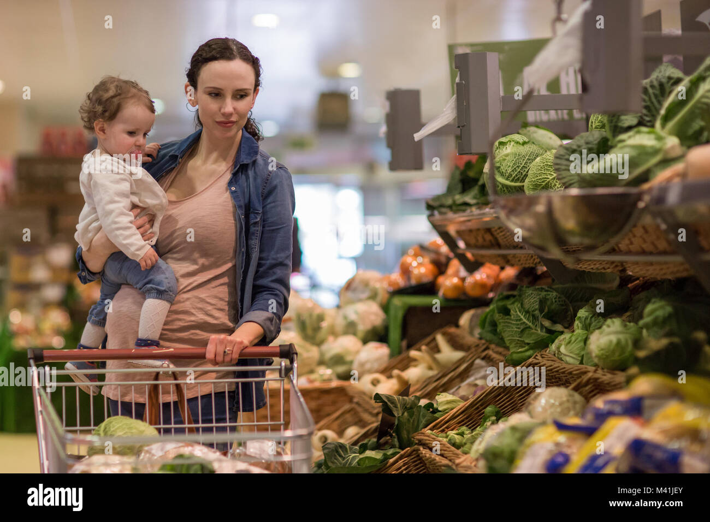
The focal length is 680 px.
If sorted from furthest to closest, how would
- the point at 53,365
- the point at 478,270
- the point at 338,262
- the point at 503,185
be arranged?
the point at 338,262 > the point at 53,365 > the point at 478,270 > the point at 503,185

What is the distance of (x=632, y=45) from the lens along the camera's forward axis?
126 centimetres

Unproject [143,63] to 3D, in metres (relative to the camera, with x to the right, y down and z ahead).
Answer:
(-2.53, -2.37, 8.13)

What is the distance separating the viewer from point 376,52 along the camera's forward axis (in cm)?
793

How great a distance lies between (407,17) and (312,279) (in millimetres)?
5474

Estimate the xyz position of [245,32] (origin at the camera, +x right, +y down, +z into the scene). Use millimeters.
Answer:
(-1135, -2369, 7051)

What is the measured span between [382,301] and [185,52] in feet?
15.9

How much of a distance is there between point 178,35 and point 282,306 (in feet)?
19.3

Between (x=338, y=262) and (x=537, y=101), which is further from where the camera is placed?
(x=338, y=262)

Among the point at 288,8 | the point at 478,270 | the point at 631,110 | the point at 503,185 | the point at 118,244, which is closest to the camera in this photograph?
the point at 631,110

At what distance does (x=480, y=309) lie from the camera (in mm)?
3266

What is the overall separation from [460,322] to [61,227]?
6.12 metres

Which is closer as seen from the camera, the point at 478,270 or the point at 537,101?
the point at 537,101

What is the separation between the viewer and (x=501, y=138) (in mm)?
2480

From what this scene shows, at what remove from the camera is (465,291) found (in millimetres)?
3621

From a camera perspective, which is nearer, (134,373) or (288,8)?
(134,373)

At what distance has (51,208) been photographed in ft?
26.4

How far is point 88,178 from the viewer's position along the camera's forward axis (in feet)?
6.36

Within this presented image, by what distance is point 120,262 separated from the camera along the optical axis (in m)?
2.01

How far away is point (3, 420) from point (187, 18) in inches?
157

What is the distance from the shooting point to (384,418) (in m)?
2.42

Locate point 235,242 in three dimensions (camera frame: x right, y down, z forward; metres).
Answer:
(-0.36, -0.06, 2.05)

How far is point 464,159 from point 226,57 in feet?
9.04
